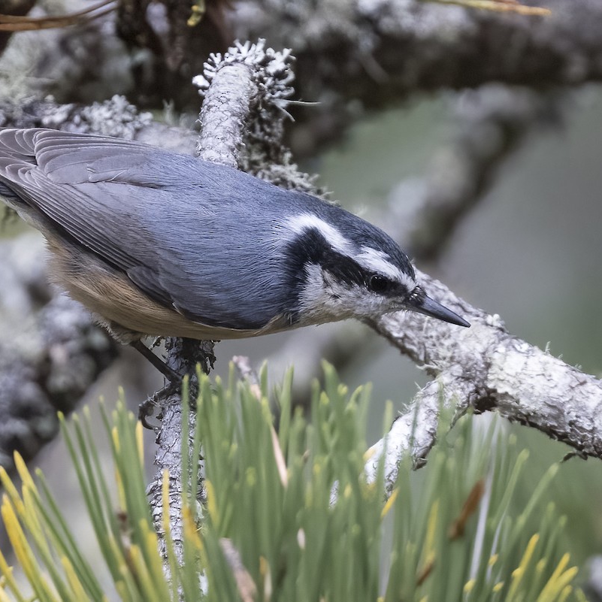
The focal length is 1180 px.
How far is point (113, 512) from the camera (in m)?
0.22
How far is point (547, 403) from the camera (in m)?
0.29
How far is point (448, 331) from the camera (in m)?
0.32
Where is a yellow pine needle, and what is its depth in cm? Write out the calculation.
Position in the image: (19, 541)
Edge pixels: (3, 501), (34, 578)
Apparent size = √((34 - 3)² + (578 - 501)²) = 83 px
Real size ≈ 1.5 cm
Depth = focal length × real size / apparent size = 1180 × 1.5 / 83 = 21.3 cm
